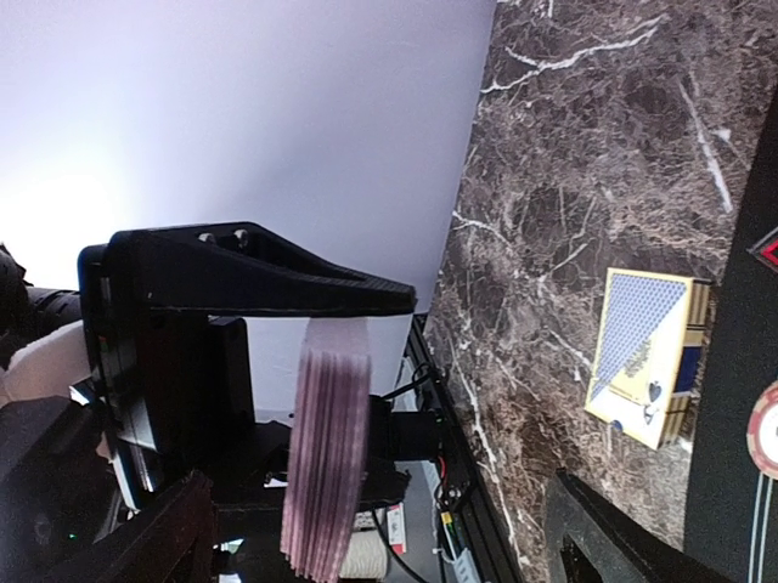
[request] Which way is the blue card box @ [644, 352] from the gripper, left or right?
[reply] My answer: right.
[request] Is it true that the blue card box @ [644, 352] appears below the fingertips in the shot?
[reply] No.
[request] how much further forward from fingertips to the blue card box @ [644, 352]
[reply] Approx. 3.8 inches.
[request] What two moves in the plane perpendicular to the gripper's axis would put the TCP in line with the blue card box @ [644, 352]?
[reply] Move 5.6 inches to the right and 0.9 inches down.
